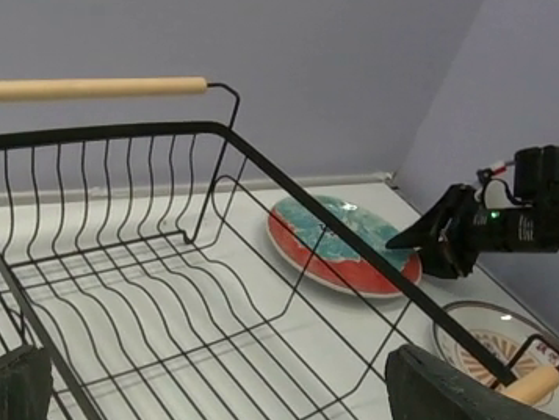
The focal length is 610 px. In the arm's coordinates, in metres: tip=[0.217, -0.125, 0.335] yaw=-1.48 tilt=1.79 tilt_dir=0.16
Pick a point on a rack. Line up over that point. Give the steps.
Rack: pixel (218, 412)
Where the gripper would land: below the picture
Offset right in the picture ≈ 0.068 m
Offset up in the picture ≈ 0.267 m
Picture right, in the arm's axes = (cos(yaw), sin(yaw)) = (cos(-1.48), sin(-1.48)) = (0.091, -0.996)
Picture up, in the arm's axes = (-sin(yaw), cos(yaw)) = (0.996, 0.091)
Move = offset right × picture right + offset up × picture up = 0.068 × (0.091, -0.996) + 0.267 × (0.996, 0.091) = (0.272, -0.043) m
Target = tip + move = (0.217, -0.125) + (0.272, -0.043) = (0.489, -0.168) m
Distance to move = √(0.272² + (-0.043)²) = 0.275 m
Lined up before the move (within 0.02 m)? 0.275 ≥ 0.02, so no
